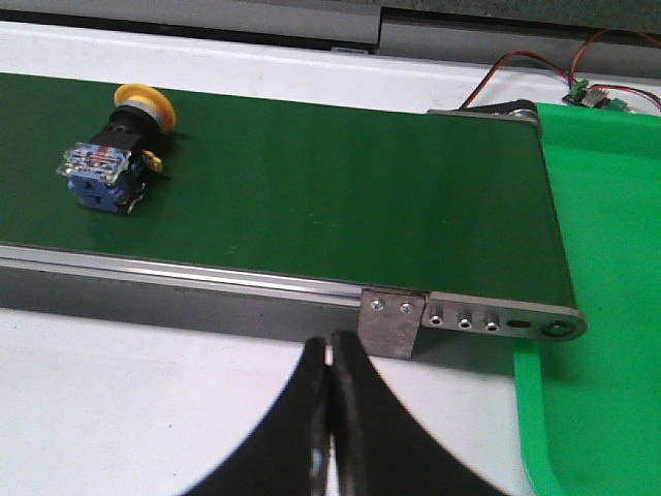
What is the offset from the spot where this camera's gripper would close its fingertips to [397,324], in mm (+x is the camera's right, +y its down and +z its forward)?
(36, 18, 168)

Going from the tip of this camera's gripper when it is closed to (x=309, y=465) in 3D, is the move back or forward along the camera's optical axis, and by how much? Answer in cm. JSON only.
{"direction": "back", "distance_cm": 5.0}

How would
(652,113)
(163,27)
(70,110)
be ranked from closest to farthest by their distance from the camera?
1. (70,110)
2. (652,113)
3. (163,27)

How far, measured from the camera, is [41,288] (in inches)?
13.46

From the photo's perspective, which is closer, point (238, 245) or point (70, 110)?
point (238, 245)

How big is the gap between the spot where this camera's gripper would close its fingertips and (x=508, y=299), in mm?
170

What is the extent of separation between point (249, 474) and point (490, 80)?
1.655 feet

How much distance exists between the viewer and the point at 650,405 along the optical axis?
0.295m

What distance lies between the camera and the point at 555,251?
0.281 m

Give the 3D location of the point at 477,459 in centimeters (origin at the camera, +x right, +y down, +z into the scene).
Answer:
(8.2, 12.1, 27.9)

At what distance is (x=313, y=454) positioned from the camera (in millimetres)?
70

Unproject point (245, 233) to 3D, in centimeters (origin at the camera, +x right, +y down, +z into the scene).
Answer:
(-4.6, -0.2, 28.6)

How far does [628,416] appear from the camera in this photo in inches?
11.47

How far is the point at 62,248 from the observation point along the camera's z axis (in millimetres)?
277

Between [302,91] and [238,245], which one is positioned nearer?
[238,245]

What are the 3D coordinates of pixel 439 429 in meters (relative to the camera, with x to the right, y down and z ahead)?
(0.063, 0.109, 0.289)

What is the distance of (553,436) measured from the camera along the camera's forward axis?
284 millimetres

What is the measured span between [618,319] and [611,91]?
10.51 inches

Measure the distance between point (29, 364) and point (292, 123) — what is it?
22.2cm

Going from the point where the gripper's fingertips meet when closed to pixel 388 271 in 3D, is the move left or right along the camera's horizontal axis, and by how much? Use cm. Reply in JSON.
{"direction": "right", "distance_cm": 3.0}

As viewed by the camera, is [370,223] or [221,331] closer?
[370,223]

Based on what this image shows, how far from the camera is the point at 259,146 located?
1.091 feet

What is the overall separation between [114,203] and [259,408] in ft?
0.469

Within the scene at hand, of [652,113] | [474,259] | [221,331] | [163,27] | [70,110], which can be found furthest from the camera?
[163,27]

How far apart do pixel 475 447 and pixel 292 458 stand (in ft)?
0.811

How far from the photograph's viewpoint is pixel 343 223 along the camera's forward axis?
0.292 m
